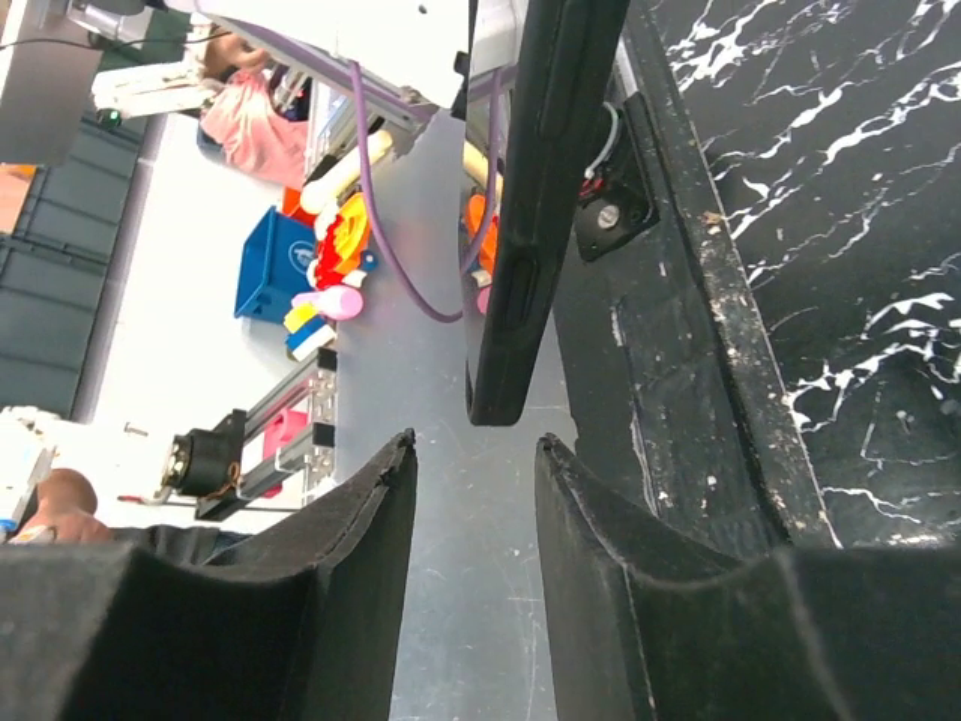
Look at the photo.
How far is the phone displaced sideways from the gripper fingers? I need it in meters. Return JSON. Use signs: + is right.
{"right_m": 0.012}

